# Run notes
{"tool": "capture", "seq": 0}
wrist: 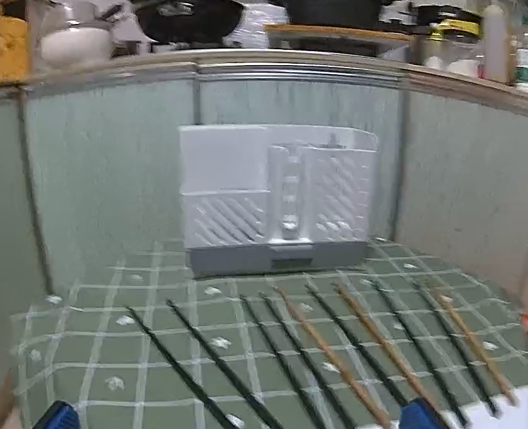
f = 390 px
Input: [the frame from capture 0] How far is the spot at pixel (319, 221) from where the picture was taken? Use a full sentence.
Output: The distance between the lens and the spot at pixel (319, 221) is 0.488m.
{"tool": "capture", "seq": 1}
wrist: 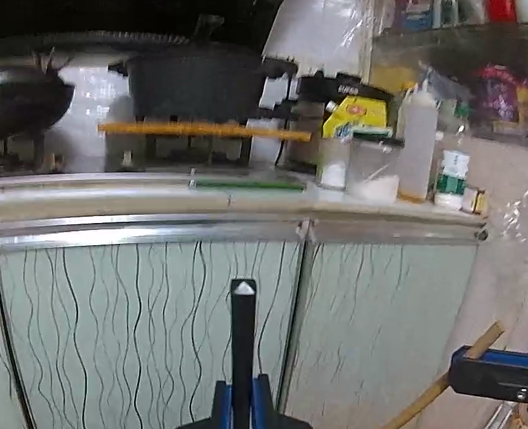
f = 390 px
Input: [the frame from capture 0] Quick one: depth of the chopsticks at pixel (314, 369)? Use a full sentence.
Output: The z-distance from the camera to the chopsticks at pixel (314, 369) is 0.318m.
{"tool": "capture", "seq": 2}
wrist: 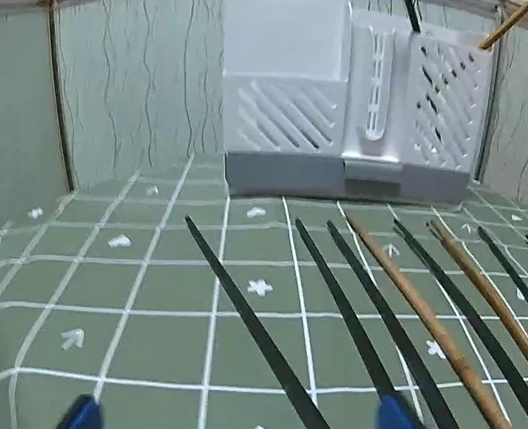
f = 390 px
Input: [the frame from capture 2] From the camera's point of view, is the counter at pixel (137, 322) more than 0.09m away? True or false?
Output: true
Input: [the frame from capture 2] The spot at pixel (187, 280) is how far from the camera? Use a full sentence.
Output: In camera coordinates, the spot at pixel (187, 280) has a depth of 0.227m.
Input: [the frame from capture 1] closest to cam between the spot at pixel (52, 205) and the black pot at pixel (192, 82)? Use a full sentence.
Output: In the comparison between the spot at pixel (52, 205) and the black pot at pixel (192, 82), the closer to the camera is the spot at pixel (52, 205).
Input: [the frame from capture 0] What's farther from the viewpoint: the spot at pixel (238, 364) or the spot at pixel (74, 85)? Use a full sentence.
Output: Between the spot at pixel (74, 85) and the spot at pixel (238, 364), the one that lies farther from the camera is the spot at pixel (74, 85).
